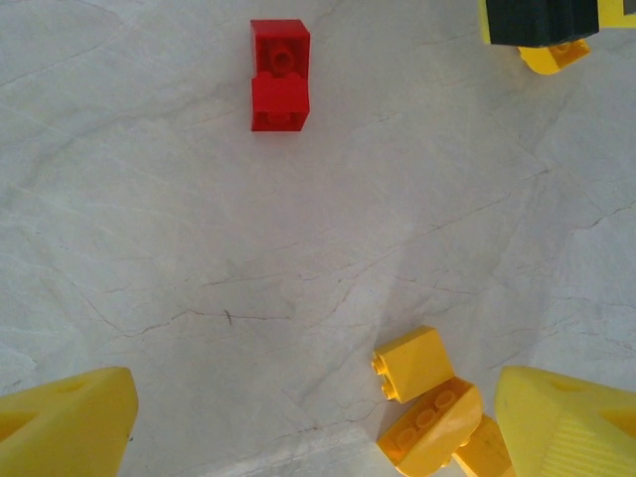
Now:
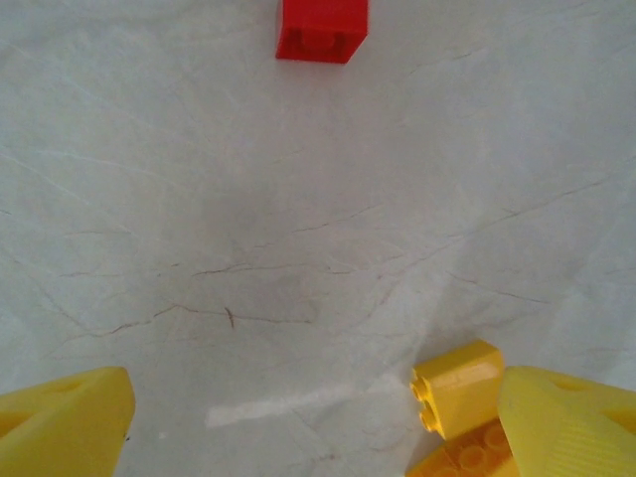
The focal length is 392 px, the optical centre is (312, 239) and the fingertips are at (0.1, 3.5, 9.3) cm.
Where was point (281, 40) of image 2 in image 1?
[254, 119]
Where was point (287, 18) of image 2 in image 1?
[256, 106]
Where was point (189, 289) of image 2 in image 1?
[197, 297]
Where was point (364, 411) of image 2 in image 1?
[337, 389]
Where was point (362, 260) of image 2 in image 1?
[325, 269]
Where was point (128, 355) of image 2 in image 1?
[153, 350]
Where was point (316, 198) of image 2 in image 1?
[287, 225]
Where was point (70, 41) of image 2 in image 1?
[111, 131]
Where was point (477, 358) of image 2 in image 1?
[423, 340]
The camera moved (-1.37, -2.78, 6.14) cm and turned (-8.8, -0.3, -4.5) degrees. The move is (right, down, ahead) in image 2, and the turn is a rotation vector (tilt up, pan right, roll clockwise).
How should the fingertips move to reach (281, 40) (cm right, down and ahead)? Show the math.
Match in image 1: (254, 119)
Lens distortion: small
Corrected for the turn = (254, 119) rotated by (8.8, 0.3, 4.5) degrees = (265, 45)
Parallax in x = 265 - 281 = -16 px
Pixels from centre = 265 - 312 = -47 px
Depth = (focal length * move right - pixels from centre * move ahead) / parallax = (392 * (-1.37) - (-47) * 6.14) / (-16) = (-537.04 - (-288.58)) / (-16) = -248.46 / (-16) = 15.5 cm
Right of the camera = (x - centre x) * depth / focal length = (281 - 312) * 15.5 / 392 = -1.2 cm
Down from the camera = (y - centre y) * depth / focal length = (40 - 239) * 15.5 / 392 = -7.9 cm
From the fingertips = (right, down, depth) - fingertips = (-1.2, -7.9, 15.5) - (0.1, 3.5, 9.3) = (-1.3, -11.4, 6.2) cm
Is that point where the fingertips would close? no
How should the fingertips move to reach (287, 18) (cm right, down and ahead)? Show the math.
Match in image 1: (256, 106)
Lens distortion: small
Corrected for the turn = (256, 106) rotated by (8.8, 0.3, 4.5) degrees = (268, 30)
Parallax in x = 268 - 287 = -19 px
Pixels from centre = 268 - 312 = -44 px
Depth = (focal length * move right - pixels from centre * move ahead) / parallax = (392 * (-1.37) - (-44) * 6.14) / (-19) = (-537.04 - (-270.16)) / (-19) = -266.88 / (-19) = 14.0 cm
Right of the camera = (x - centre x) * depth / focal length = (287 - 312) * 14.0 / 392 = -0.9 cm
Down from the camera = (y - centre y) * depth / focal length = (18 - 239) * 14.0 / 392 = -7.9 cm
From the fingertips = (right, down, depth) - fingertips = (-0.9, -7.9, 14.0) - (0.1, 3.5, 9.3) = (-1.0, -11.4, 4.7) cm
Is that point where the fingertips would close? no
